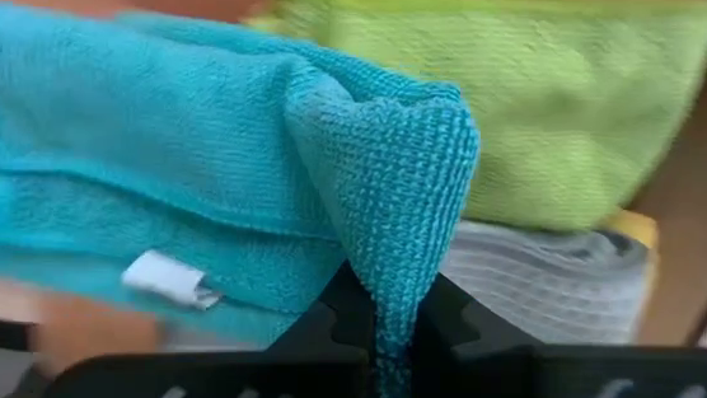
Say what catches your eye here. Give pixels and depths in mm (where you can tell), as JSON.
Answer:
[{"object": "small white tag", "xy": [167, 279], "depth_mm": 150}, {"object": "lime green towel", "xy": [542, 107], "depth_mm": 151}, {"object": "teal towel", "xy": [187, 195], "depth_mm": 142}, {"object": "grey towel", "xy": [542, 288]}]

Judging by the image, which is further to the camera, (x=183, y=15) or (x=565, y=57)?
(x=183, y=15)

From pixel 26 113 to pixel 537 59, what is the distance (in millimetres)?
176

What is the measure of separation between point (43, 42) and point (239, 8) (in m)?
0.08

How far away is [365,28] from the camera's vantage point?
14.6 cm

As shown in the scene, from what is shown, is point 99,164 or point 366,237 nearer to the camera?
point 366,237

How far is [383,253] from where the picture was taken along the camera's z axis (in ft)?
0.26

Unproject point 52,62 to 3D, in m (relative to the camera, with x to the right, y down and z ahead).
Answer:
(-0.094, -0.042, 0.126)

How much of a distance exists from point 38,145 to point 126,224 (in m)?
0.04

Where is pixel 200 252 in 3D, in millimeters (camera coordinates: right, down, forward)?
(-56, 20, 150)

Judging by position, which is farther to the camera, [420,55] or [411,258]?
[420,55]

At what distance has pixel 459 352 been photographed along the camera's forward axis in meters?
0.06

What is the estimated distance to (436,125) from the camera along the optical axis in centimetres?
7.6

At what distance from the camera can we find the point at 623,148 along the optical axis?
164 mm

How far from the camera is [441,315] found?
68mm

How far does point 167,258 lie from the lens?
5.99 inches

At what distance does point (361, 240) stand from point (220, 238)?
0.08m

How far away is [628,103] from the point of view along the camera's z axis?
0.15 meters
